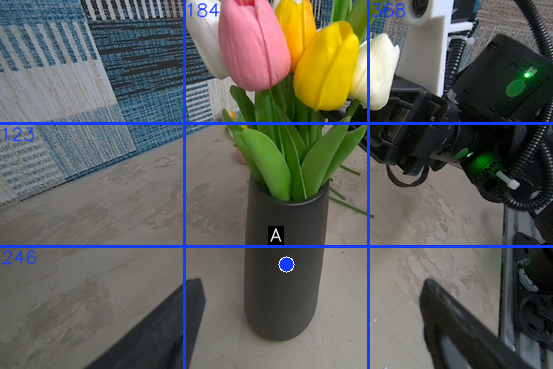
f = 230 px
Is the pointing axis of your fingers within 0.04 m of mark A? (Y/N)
N
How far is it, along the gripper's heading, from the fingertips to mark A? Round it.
The gripper's remaining advance to be level with mark A is 0.09 m.
